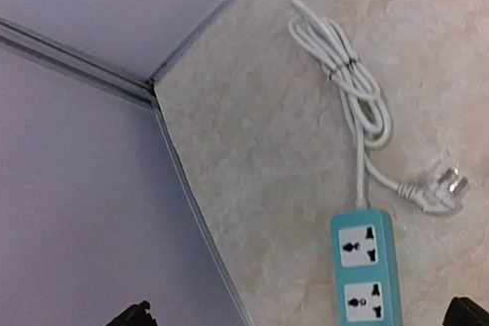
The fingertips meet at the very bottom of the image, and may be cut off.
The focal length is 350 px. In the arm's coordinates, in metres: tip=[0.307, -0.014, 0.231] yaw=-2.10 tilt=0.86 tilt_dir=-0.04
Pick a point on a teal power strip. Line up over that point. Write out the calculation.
Teal power strip: at (366, 272)
Where the gripper would land: (420, 267)
Error right in the image ≈ -0.042 m
Error up in the image ≈ 0.000 m
Image right, in the arm's axes = (cos(yaw), sin(yaw)) = (cos(-2.10), sin(-2.10)) = (-0.505, -0.863)
Image up, in the arm's axes = (-sin(yaw), cos(yaw)) = (0.863, -0.505)
Move = error right × image right + error up × image up = -0.042 × (-0.505, -0.863) + 0.000 × (0.863, -0.505) = (0.021, 0.036) m
Goal = tip + move = (0.307, -0.014) + (0.021, 0.036) = (0.328, 0.022) m
Distance to move = √(0.021² + 0.036²) = 0.042 m
Lined up before the move (within 0.02 m)? 0.042 ≥ 0.02, so no
